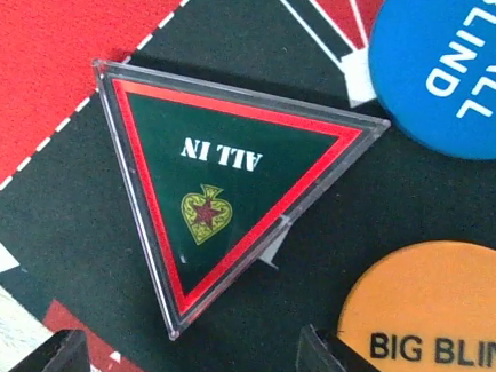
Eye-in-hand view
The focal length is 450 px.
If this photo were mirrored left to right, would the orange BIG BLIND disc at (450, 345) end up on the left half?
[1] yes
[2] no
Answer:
[1] yes
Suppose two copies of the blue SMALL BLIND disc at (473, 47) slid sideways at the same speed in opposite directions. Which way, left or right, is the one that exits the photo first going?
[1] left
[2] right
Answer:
[2] right
